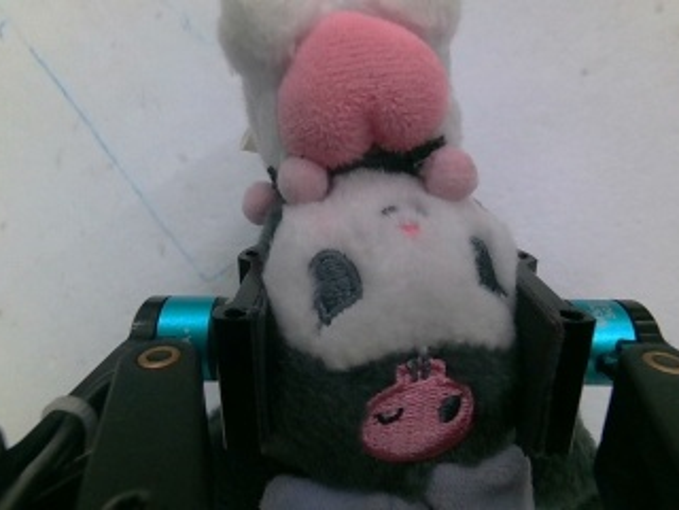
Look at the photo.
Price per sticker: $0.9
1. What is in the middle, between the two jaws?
It is a soft plush character toy, held upside down in the view.
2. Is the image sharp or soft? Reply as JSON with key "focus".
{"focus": "soft"}
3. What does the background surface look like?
Plain white with faint blue lines
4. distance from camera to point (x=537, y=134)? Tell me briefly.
15.5 centimetres from the camera.
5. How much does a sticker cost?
A sticker costs $0.9.
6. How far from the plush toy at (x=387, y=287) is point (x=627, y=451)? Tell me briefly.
Roughly 4.1 centimetres in a straight line.
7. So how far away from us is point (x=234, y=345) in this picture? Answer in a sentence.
The camera is 6.8 centimetres from point (x=234, y=345).
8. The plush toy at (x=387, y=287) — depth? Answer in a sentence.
I'd estimate 6.1 centimetres.
